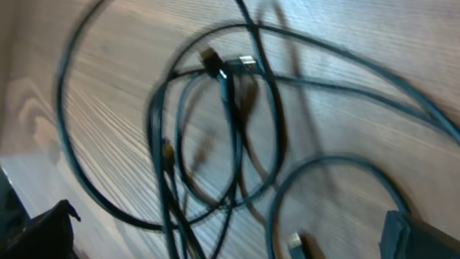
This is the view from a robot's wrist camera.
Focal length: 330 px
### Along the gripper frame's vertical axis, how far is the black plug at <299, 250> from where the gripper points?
Around 11.8 cm down, I think.

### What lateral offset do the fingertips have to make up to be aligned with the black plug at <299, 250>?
4.8 cm to the right, approximately.

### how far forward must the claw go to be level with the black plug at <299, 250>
9.8 cm along the approach axis.

